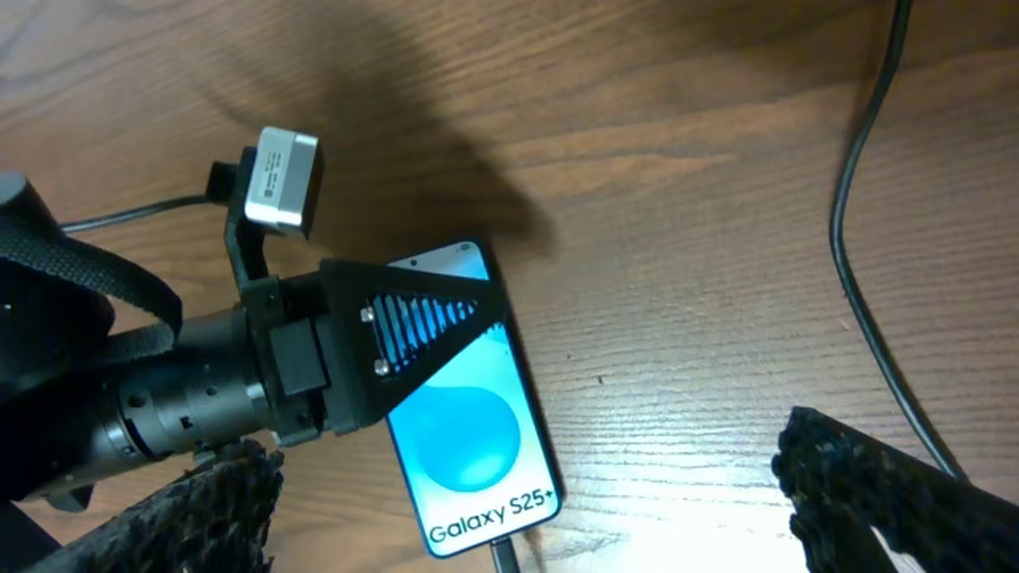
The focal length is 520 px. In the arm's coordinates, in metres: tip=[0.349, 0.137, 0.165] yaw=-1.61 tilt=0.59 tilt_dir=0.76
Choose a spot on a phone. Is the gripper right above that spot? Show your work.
Phone: at (465, 424)
Spot straight below the gripper: (659, 346)
Offset right in the image ≈ -0.101 m
Offset up in the image ≈ -0.048 m
Image right, in the arm's axes = (cos(yaw), sin(yaw)) = (cos(-1.61), sin(-1.61)) = (-0.039, -0.999)
Image up, in the arm's axes = (-sin(yaw), cos(yaw)) = (0.999, -0.039)
Move = offset right × image right + offset up × image up = -0.101 × (-0.039, -0.999) + (-0.048) × (0.999, -0.039) = (-0.044, 0.103) m
New position = tip + move = (0.349, 0.137) + (-0.044, 0.103) = (0.305, 0.240) m
Length of the move = √((-0.044)² + 0.103²) = 0.112 m
Lined up (within 0.02 m)? 0.112 ≥ 0.02, so no
